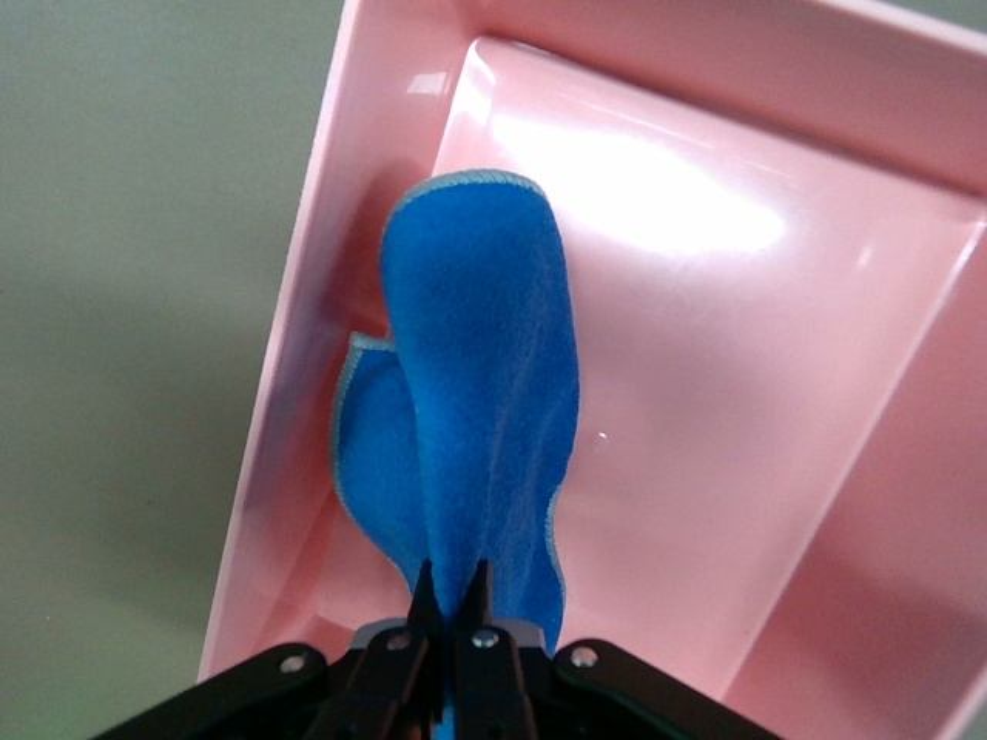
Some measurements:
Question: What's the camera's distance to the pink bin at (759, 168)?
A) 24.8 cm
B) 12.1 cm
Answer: A

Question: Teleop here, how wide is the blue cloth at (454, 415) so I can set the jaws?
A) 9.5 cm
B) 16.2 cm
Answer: A

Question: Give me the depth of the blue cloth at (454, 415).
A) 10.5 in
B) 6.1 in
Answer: B

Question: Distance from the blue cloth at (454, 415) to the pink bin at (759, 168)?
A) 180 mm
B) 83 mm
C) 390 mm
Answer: A

